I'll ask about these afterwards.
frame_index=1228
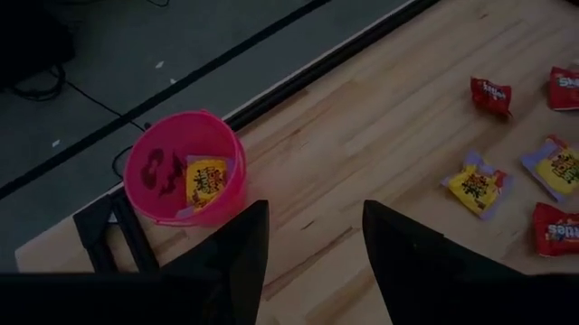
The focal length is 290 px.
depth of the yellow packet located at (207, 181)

424 millimetres.

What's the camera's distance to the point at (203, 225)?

398 millimetres.

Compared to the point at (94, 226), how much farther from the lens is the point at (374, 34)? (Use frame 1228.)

117 millimetres.

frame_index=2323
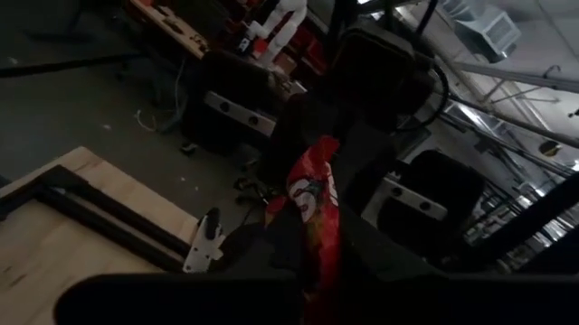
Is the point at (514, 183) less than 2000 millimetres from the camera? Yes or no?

No.

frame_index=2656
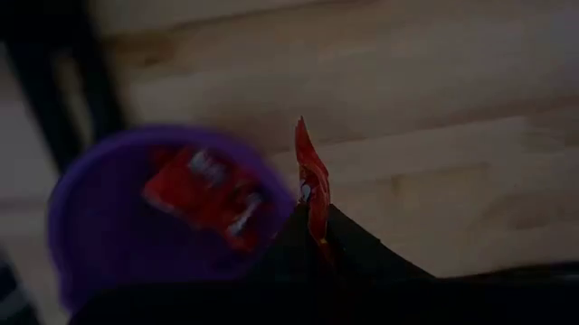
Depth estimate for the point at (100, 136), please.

286 millimetres.

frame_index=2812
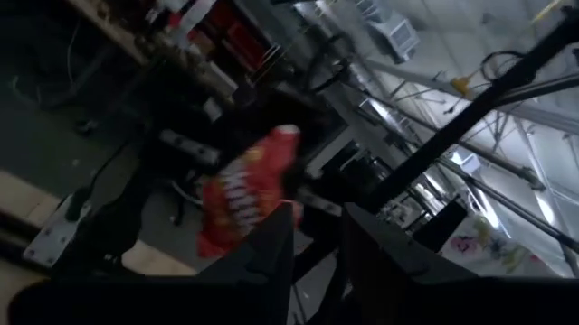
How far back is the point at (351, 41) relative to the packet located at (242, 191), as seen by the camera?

4727 millimetres.

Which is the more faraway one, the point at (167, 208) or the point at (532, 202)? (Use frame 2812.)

The point at (532, 202).

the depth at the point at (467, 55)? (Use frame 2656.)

287 millimetres.

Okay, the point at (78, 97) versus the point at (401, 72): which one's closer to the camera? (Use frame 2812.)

The point at (78, 97).

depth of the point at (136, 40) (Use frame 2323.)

3695 millimetres.

